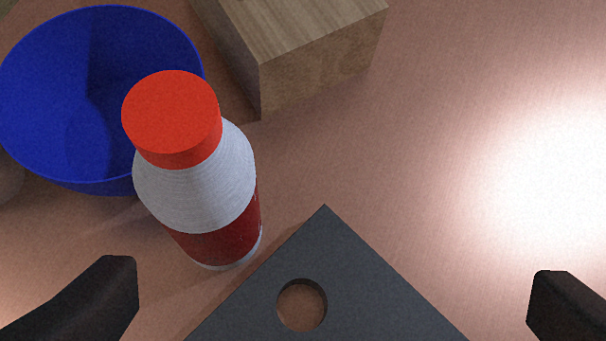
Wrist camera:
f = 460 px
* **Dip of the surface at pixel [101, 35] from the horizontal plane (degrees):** 80
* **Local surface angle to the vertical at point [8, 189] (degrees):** 14
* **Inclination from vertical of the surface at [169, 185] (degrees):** 21
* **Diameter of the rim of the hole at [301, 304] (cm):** 3
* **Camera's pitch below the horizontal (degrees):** 68
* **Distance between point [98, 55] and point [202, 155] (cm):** 19
